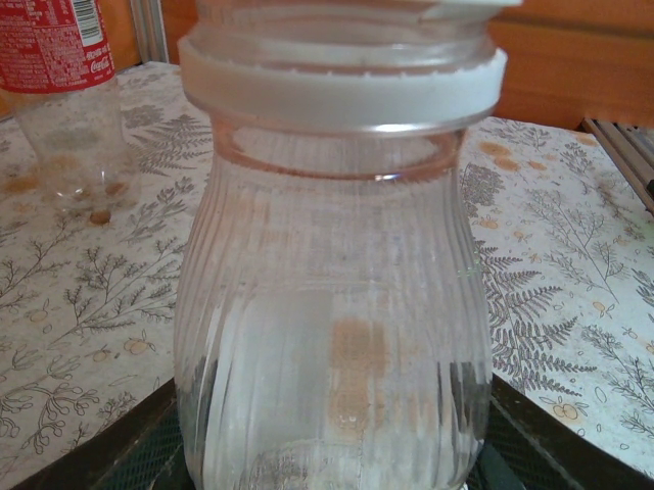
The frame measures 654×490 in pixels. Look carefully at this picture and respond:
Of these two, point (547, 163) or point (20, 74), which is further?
point (547, 163)

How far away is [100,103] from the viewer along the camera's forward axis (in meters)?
0.272

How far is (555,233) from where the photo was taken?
1.187 feet

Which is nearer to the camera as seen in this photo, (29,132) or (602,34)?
(29,132)

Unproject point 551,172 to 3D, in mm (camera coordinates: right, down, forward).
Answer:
(260, -84, 461)

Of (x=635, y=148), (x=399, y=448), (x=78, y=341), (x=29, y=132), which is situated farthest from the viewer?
(x=635, y=148)

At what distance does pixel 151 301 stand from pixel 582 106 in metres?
0.663

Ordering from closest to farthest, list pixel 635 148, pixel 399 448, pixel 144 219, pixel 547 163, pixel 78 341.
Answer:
pixel 399 448 → pixel 78 341 → pixel 144 219 → pixel 547 163 → pixel 635 148

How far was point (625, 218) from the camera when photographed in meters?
0.392

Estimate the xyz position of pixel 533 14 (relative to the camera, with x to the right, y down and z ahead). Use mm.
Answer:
(288, -321, 551)

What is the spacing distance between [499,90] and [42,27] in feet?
1.852

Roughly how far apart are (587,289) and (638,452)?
12.9 centimetres

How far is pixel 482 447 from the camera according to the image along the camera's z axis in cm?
7.4

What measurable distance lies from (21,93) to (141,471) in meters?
0.273

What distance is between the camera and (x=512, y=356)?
0.816 feet

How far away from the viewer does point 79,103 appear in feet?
0.850

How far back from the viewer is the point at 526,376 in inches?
9.38

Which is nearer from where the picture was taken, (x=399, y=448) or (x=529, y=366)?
(x=399, y=448)

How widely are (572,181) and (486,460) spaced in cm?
46.3

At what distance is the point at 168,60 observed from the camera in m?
0.719

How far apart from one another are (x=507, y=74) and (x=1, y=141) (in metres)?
0.657

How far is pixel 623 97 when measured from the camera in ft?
1.931

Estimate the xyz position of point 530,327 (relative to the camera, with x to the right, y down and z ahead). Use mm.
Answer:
(138, 56, 269)
